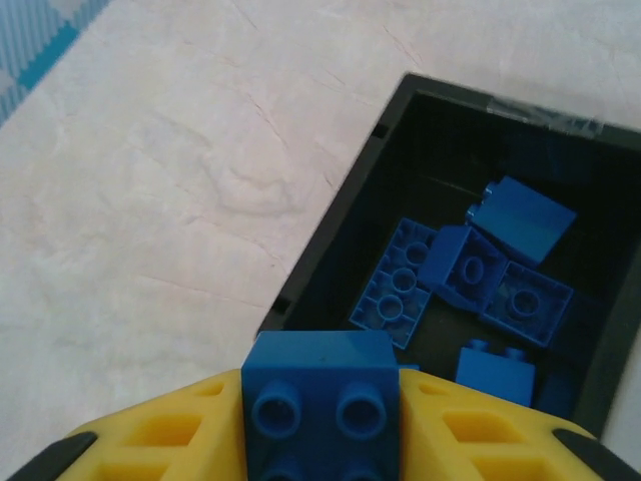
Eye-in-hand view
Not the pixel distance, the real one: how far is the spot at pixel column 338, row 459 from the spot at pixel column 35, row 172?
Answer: 0.384 metres.
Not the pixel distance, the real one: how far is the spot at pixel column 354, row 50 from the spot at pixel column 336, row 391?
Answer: 0.284 metres.
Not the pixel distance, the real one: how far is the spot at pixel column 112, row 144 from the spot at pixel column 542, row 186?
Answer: 0.323 metres.
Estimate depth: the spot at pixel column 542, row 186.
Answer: 0.195 metres.
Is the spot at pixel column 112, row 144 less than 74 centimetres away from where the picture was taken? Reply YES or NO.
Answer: YES.
